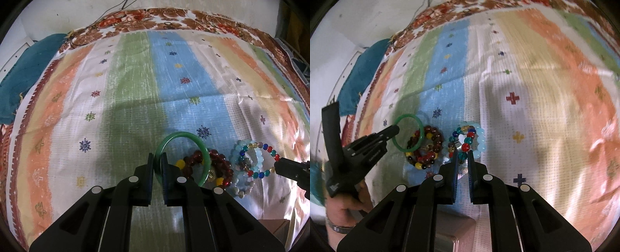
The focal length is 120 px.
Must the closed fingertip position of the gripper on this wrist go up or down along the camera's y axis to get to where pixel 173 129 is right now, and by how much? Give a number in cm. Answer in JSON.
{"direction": "up", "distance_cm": 3.3}

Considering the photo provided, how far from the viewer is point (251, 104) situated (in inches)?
7.38

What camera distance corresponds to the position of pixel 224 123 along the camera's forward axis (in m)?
0.176

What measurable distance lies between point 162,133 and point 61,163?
0.180 meters

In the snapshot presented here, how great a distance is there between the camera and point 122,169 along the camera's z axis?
0.492ft

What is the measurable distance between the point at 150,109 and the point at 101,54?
275mm

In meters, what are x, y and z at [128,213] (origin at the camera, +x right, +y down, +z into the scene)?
(-0.015, 0.046, 0.051)

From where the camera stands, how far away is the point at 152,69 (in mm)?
244

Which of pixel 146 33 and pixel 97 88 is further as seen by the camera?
pixel 146 33

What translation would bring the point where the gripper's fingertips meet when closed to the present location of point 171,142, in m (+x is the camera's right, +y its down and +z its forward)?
(0.022, -0.013, 0.039)

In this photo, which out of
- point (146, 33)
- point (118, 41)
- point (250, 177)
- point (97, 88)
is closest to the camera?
point (250, 177)

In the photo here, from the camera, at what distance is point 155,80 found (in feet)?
0.741

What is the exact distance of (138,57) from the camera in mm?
269

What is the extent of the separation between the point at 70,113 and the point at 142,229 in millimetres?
240

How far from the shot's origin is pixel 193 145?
16.6cm

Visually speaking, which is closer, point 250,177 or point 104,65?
point 250,177

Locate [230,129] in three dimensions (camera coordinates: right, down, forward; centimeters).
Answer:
(12.0, 0.3, 17.1)

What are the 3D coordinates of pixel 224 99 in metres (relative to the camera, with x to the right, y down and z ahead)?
(0.126, -0.053, 0.195)

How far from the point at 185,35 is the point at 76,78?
404mm

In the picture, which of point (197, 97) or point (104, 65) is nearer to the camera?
point (197, 97)

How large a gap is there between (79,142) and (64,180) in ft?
0.234

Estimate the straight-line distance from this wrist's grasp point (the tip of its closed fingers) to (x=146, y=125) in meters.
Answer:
0.067

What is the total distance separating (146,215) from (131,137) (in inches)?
4.42

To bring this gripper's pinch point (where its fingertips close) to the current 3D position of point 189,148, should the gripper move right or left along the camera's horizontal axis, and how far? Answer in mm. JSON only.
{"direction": "right", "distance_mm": 47}

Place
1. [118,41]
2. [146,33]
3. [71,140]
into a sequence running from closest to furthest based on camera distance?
1. [71,140]
2. [118,41]
3. [146,33]

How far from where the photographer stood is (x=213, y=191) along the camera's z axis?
0.063 m

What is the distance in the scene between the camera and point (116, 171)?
0.486 ft
